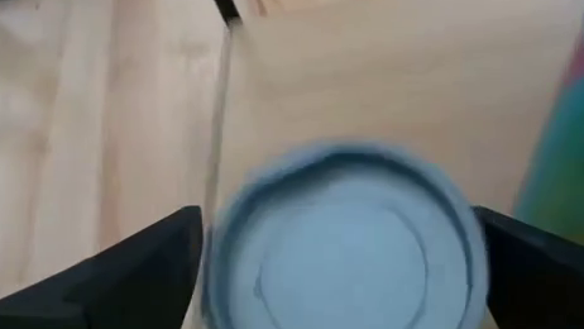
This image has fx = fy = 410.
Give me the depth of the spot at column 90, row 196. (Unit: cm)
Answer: Maybe 26.4 centimeters.
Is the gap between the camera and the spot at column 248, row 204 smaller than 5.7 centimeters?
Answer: No
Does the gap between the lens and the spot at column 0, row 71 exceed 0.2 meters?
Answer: Yes
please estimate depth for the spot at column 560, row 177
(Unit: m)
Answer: It's about 0.097 meters away.
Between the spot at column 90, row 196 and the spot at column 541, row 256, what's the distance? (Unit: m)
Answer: My estimate is 0.258 meters.
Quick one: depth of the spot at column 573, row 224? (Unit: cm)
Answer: Around 10.0 centimeters.
